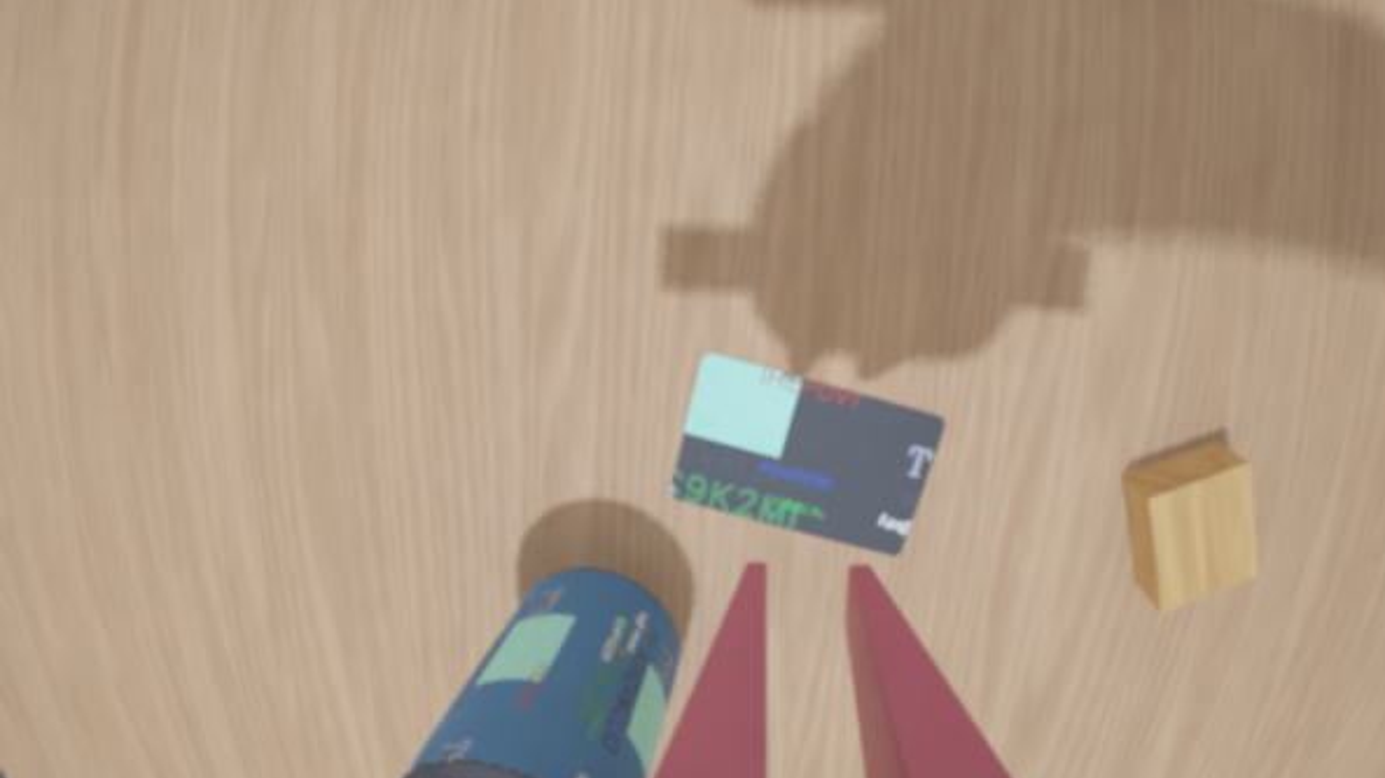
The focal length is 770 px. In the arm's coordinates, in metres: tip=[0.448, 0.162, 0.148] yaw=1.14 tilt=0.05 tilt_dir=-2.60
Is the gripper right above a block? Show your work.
Block: at (1189, 526)
Going straight down, the gripper lands at: (803, 439)
Gap right in the picture ~ 0.137 m
Gap up in the picture ~ -0.021 m
Picture right, in the arm's axes = (cos(yaw), sin(yaw)) = (cos(1.14), sin(1.14)) = (0.418, 0.909)
Picture up, in the arm's axes = (-sin(yaw), cos(yaw)) = (-0.909, 0.418)
Move = gap right * picture right + gap up * picture up = 0.137 * (0.418, 0.909) + (-0.021) * (-0.909, 0.418) = (0.076, 0.116) m
Target = tip + move = (0.448, 0.162) + (0.076, 0.116) = (0.524, 0.278) m
Length of the move = sqrt(0.076**2 + 0.116**2) = 0.139 m
Lined up (within 0.02 m)? 0.139 >= 0.02, so no
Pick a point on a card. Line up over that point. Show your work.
Card: at (804, 454)
Going straight down, the gripper lands at: (803, 439)
Gap right in the picture ~ 0.000 m
Gap up in the picture ~ -0.005 m
Picture right, in the arm's axes = (cos(yaw), sin(yaw)) = (cos(1.14), sin(1.14)) = (0.418, 0.909)
Picture up, in the arm's axes = (-sin(yaw), cos(yaw)) = (-0.909, 0.418)
Move = gap right * picture right + gap up * picture up = 0.000 * (0.418, 0.909) + (-0.005) * (-0.909, 0.418) = (0.005, -0.002) m
Target = tip + move = (0.448, 0.162) + (0.005, -0.002) = (0.453, 0.160) m
Length of the move = sqrt(0.005**2 + (-0.002)**2) = 0.005 m
Already lined up (within 0.02 m)? 0.005 < 0.02, so yes
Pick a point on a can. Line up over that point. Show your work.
Can: at (543, 755)
Going straight down, the gripper lands at: (803, 439)
Gap right in the picture ~ -0.063 m
Gap up in the picture ~ -0.054 m
Picture right, in the arm's axes = (cos(yaw), sin(yaw)) = (cos(1.14), sin(1.14)) = (0.418, 0.909)
Picture up, in the arm's axes = (-sin(yaw), cos(yaw)) = (-0.909, 0.418)
Move = gap right * picture right + gap up * picture up = -0.063 * (0.418, 0.909) + (-0.054) * (-0.909, 0.418) = (0.023, -0.080) m
Target = tip + move = (0.448, 0.162) + (0.023, -0.080) = (0.471, 0.082) m
Length of the move = sqrt(0.023**2 + (-0.080)**2) = 0.083 m
Already lined up (within 0.02 m)? 0.083 >= 0.02, so no
